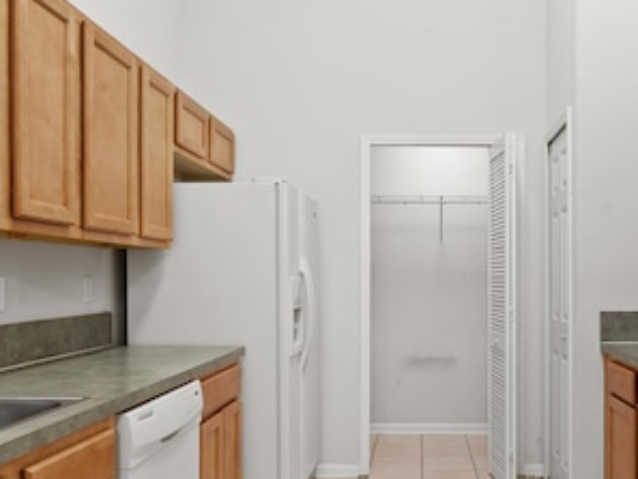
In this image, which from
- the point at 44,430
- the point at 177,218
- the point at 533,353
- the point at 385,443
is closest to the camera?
the point at 44,430

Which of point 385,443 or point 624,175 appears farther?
point 385,443

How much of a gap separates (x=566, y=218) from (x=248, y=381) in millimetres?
1795

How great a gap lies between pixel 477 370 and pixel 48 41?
3.93 meters

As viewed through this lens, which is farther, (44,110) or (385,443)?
(385,443)

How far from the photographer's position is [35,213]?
7.11ft

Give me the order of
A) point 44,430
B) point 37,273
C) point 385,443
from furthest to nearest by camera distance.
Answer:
point 385,443 > point 37,273 > point 44,430

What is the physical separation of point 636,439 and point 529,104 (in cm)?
233

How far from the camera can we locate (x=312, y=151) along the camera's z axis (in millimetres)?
4459

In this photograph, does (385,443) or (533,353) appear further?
(385,443)

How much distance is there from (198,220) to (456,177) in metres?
2.60

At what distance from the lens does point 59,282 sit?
9.76 ft

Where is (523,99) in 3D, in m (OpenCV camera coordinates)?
(1.29, -0.87, 4.28)

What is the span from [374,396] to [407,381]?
281mm

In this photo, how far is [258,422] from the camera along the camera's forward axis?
10.9ft

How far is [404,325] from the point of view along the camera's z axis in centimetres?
537

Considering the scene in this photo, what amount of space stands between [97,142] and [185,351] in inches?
39.6

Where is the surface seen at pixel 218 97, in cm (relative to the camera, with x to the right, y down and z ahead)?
(-60, -87, 456)

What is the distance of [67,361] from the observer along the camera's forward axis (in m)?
2.82

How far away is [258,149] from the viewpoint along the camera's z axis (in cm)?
451

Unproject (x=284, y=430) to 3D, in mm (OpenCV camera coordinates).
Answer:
(-154, 924, 3349)

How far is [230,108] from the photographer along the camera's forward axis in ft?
14.9

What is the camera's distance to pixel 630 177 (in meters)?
3.23
